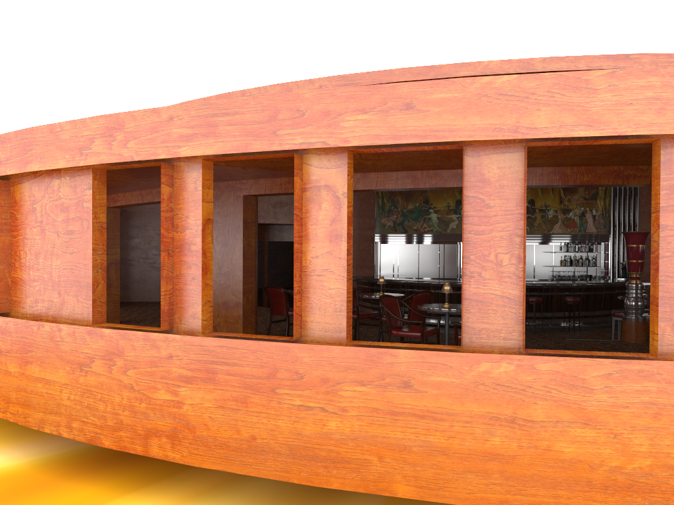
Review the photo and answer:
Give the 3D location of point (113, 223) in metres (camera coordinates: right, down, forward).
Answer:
(-3.95, -0.65, 10.32)

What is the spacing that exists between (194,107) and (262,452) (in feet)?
9.16

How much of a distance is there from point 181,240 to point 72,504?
8.10ft

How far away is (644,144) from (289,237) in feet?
40.0

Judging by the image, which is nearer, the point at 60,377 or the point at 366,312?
the point at 60,377

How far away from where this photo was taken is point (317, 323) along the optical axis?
4580 millimetres

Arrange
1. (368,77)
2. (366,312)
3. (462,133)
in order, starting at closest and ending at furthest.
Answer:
(462,133), (368,77), (366,312)

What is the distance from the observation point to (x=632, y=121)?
3.79 meters

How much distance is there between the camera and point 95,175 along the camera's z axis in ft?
17.6

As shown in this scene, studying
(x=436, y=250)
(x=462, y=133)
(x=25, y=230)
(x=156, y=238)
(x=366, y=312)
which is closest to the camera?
(x=462, y=133)

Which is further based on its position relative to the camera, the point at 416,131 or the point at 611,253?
the point at 611,253

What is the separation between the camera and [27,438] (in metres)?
6.79

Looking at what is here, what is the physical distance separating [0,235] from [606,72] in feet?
19.7

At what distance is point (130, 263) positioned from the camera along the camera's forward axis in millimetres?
14923

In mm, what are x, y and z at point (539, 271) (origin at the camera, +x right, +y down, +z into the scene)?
(5533, 291, 15956)

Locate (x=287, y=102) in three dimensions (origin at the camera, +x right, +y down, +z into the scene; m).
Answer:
(-0.37, -1.20, 4.41)

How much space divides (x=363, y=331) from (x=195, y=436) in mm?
5120

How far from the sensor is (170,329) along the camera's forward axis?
5127 mm

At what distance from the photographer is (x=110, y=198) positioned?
32.8 ft

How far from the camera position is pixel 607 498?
3849 millimetres

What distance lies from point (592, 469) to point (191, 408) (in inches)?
119

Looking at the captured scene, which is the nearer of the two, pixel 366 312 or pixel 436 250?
pixel 366 312

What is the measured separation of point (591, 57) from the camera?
6.44 meters
